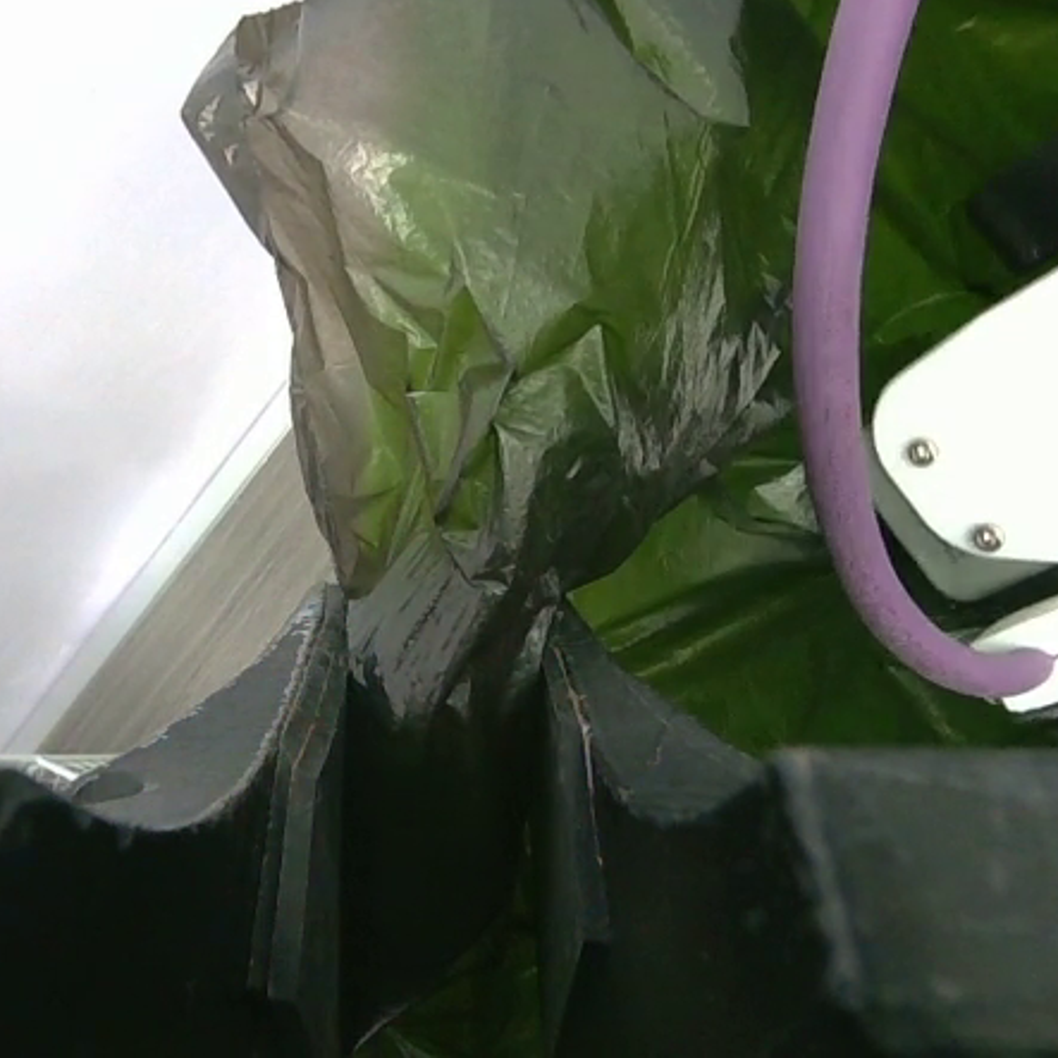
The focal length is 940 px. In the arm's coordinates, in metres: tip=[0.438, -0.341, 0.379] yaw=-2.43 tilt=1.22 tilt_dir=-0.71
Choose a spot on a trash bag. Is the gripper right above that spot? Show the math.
Trash bag: at (483, 271)
Where the gripper would land: (439, 604)
Error right in the picture ≈ 0.023 m
Error up in the picture ≈ 0.031 m
Picture right, in the arm's axes = (cos(yaw), sin(yaw)) = (cos(-2.43), sin(-2.43)) = (-0.757, -0.653)
Picture up, in the arm's axes = (-sin(yaw), cos(yaw)) = (0.653, -0.757)
Move = error right × picture right + error up × picture up = 0.023 × (-0.757, -0.653) + 0.031 × (0.653, -0.757) = (0.003, -0.038) m
Target = tip + move = (0.438, -0.341) + (0.003, -0.038) = (0.441, -0.379) m
Distance to move = √(0.003² + (-0.038)²) = 0.038 m
Lined up (within 0.02 m)? 0.038 ≥ 0.02, so no
